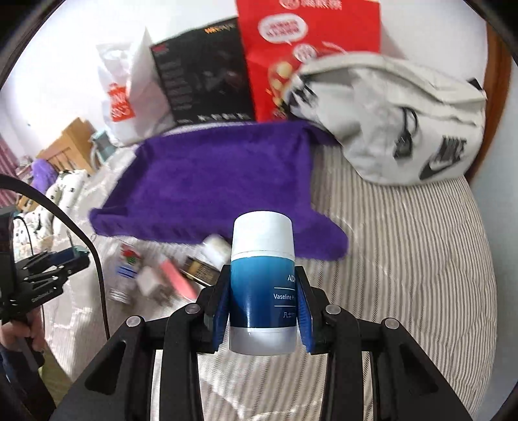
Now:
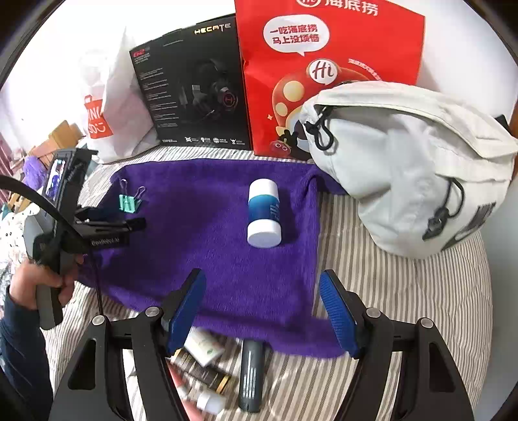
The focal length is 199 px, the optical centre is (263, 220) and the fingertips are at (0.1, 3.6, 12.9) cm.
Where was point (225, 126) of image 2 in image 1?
[232, 103]
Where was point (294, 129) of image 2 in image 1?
[287, 99]
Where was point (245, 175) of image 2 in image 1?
[251, 134]
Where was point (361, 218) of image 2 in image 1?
[346, 158]
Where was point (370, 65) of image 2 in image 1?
[340, 45]
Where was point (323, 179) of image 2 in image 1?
[313, 132]
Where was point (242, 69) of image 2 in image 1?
[245, 57]
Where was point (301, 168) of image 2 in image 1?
[295, 125]
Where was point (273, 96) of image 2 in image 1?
[270, 75]
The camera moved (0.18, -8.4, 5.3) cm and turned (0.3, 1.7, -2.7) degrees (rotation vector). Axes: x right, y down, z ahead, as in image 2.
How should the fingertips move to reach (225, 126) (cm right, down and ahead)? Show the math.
Match in image 1: (232, 103)
Lens distortion: too large to triangulate
Depth ≈ 30.4 cm
Right of the camera ≈ -6.3 cm
Down from the camera ≈ -15.7 cm
Offset = (right, down, depth) − fingertips = (-6.3, -15.7, 30.4) − (0.1, 3.6, 12.9) = (-6.4, -19.3, 17.5) cm
Between the fingers? no
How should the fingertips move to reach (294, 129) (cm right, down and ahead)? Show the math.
Match in image 1: (287, 99)
Lens distortion: too large to triangulate
Depth ≈ 25.3 cm
Right of the camera ≈ 4.3 cm
Down from the camera ≈ -12.5 cm
Offset = (right, down, depth) − fingertips = (4.3, -12.5, 25.3) − (0.1, 3.6, 12.9) = (4.2, -16.1, 12.4) cm
Between the fingers? no
